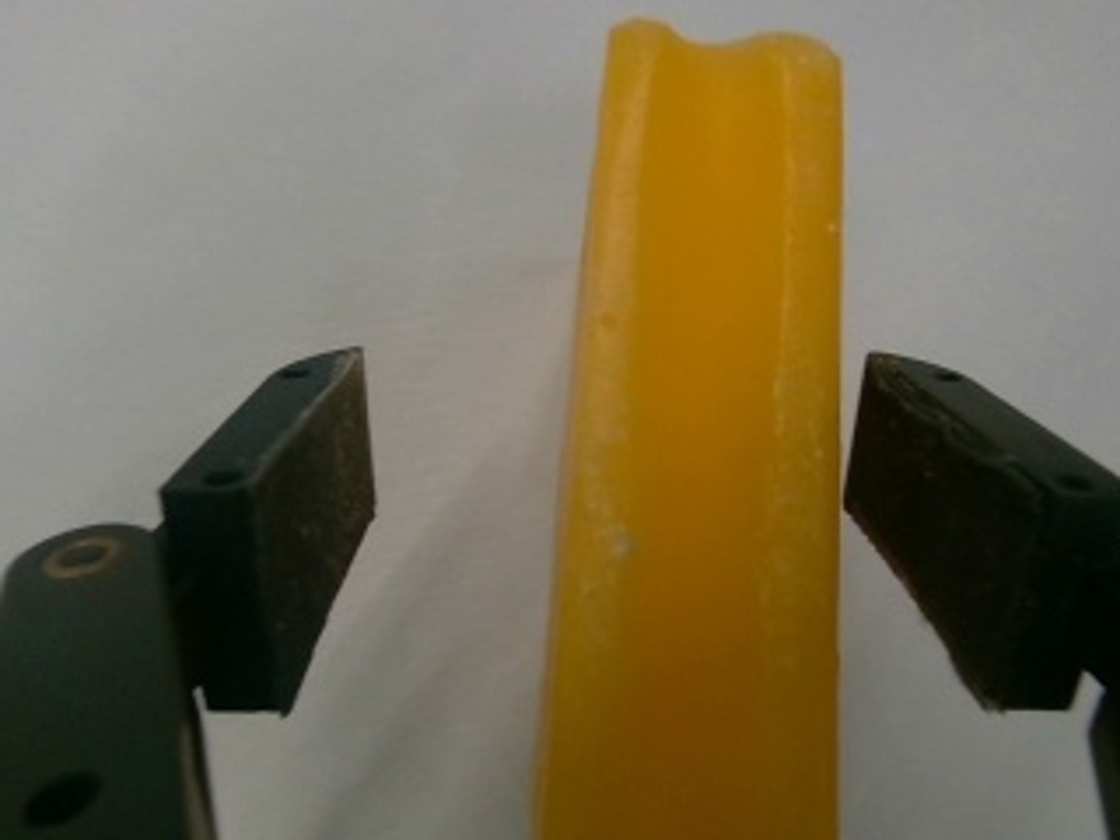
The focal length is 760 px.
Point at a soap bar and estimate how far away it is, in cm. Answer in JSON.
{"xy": [691, 691], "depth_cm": 7.5}
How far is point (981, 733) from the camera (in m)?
0.137
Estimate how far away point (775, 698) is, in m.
0.075
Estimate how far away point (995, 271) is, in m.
0.156
